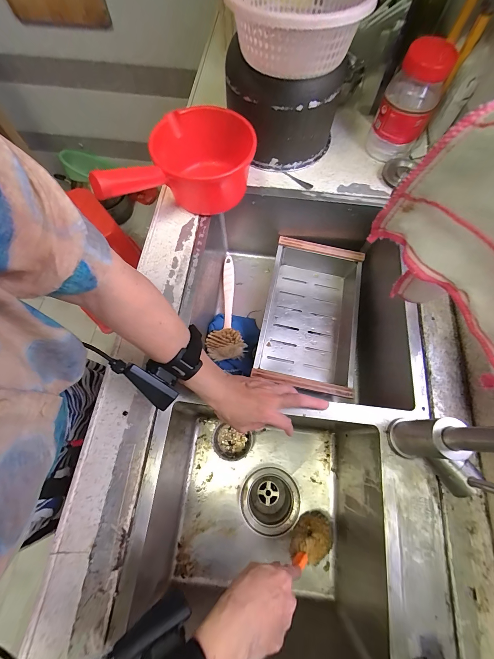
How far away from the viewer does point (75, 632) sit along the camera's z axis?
12.27 inches

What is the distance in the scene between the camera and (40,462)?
258 millimetres

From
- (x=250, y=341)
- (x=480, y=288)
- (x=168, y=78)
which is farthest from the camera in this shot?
(x=168, y=78)

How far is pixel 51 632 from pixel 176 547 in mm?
201

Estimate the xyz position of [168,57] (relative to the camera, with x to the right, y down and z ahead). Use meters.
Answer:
(-0.252, -0.870, 0.871)

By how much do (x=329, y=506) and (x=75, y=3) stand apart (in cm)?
155.2

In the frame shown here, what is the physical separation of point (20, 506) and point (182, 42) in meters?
1.14

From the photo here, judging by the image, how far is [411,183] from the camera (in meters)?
0.17

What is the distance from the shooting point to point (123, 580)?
33.3 cm

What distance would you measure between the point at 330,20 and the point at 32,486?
0.59 m

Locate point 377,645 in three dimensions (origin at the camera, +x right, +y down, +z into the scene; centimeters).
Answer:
(17.3, 41.8, 36.1)

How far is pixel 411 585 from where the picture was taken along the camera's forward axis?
33.6cm

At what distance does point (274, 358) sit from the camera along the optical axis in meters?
0.62

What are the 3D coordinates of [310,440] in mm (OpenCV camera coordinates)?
(130, 225, 555)

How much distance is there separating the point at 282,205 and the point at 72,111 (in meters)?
1.36

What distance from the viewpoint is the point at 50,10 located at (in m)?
0.87

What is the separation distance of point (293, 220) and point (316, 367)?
33.2cm

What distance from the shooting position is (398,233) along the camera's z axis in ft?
0.67

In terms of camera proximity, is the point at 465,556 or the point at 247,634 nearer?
the point at 247,634

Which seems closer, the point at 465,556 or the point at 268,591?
the point at 268,591

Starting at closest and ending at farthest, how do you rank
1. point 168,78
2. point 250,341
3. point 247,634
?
point 247,634
point 250,341
point 168,78

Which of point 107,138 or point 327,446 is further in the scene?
point 107,138

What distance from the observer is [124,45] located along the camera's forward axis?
37.36 inches
